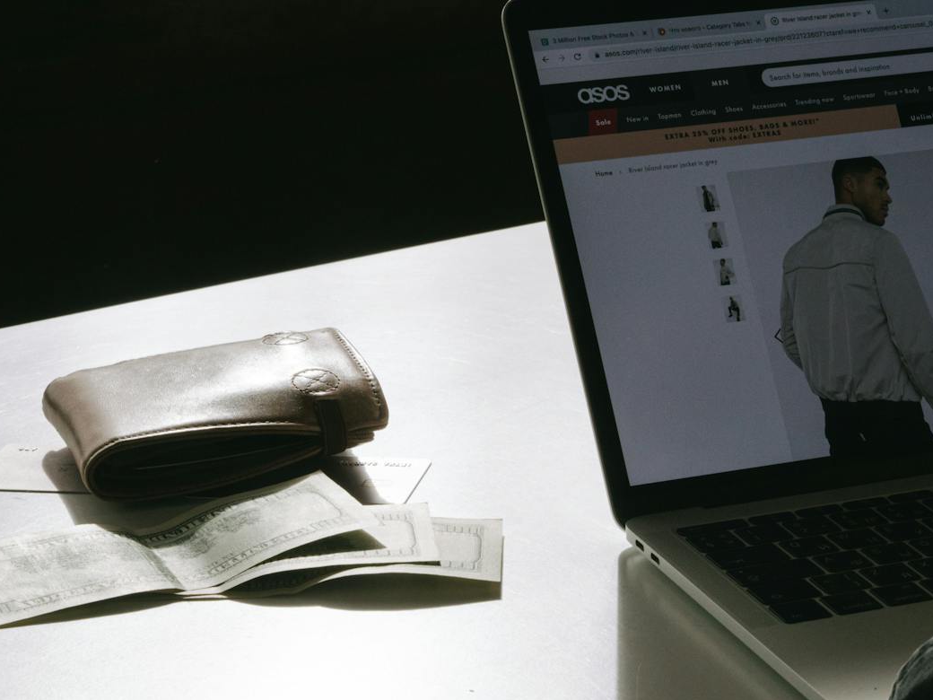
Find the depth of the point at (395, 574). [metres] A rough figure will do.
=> Somewhere near 0.82 metres.
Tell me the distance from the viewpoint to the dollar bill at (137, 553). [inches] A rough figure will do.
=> Somewhere near 33 inches.
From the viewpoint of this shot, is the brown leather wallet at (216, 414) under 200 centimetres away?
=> Yes
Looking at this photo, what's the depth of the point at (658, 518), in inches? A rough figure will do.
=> Approximately 33 inches.
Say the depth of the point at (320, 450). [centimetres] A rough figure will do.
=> That's 89 centimetres.
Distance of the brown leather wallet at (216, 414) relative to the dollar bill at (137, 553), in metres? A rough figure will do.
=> About 0.07 metres apart.
